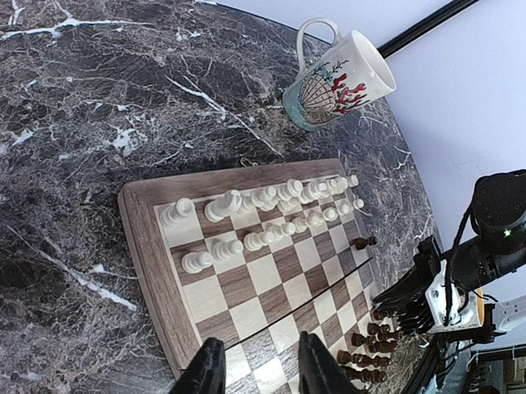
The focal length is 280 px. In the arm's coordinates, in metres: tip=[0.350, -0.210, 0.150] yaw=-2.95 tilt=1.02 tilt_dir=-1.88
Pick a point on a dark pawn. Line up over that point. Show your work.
Dark pawn: pixel (360, 244)
Where the gripper would land: (162, 330)
Offset right in the picture ≈ 0.238 m
Offset up in the picture ≈ 0.096 m
Picture right, in the arm's axes = (cos(yaw), sin(yaw)) = (cos(-2.95), sin(-2.95)) = (-0.982, -0.190)
Picture up, in the arm's axes = (-sin(yaw), cos(yaw)) = (0.190, -0.982)
Move = offset right · picture right + offset up · picture up = 0.238 · (-0.982, -0.190) + 0.096 · (0.190, -0.982) = (-0.215, -0.139) m
New position = tip + move = (0.350, -0.210) + (-0.215, -0.139) = (0.135, -0.349) m
Distance to move = √((-0.215)² + (-0.139)²) = 0.256 m
Lined up before moving (within 0.02 m)? 0.256 ≥ 0.02, so no
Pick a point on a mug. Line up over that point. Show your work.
Mug: pixel (351, 75)
Where the gripper would land: (162, 330)
Offset right in the picture ≈ 0.149 m
Offset up in the picture ≈ 0.258 m
Picture right, in the arm's axes = (cos(yaw), sin(yaw)) = (cos(-2.95), sin(-2.95)) = (-0.982, -0.190)
Picture up, in the arm's axes = (-sin(yaw), cos(yaw)) = (0.190, -0.982)
Move = offset right · picture right + offset up · picture up = 0.149 · (-0.982, -0.190) + 0.258 · (0.190, -0.982) = (-0.097, -0.282) m
New position = tip + move = (0.350, -0.210) + (-0.097, -0.282) = (0.253, -0.492) m
Distance to move = √((-0.097)² + (-0.282)²) = 0.298 m
Lined up before moving (within 0.02 m)? 0.298 ≥ 0.02, so no
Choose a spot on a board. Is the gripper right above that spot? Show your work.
Board: pixel (306, 282)
Where the gripper would land: (162, 330)
Offset right in the picture ≈ 0.141 m
Offset up in the picture ≈ 0.045 m
Picture right, in the arm's axes = (cos(yaw), sin(yaw)) = (cos(-2.95), sin(-2.95)) = (-0.982, -0.190)
Picture up, in the arm's axes = (-sin(yaw), cos(yaw)) = (0.190, -0.982)
Move = offset right · picture right + offset up · picture up = 0.141 · (-0.982, -0.190) + 0.045 · (0.190, -0.982) = (-0.130, -0.071) m
New position = tip + move = (0.350, -0.210) + (-0.130, -0.071) = (0.220, -0.281) m
Distance to move = √((-0.130)² + (-0.071)²) = 0.148 m
Lined up (within 0.02 m)? 0.148 ≥ 0.02, so no
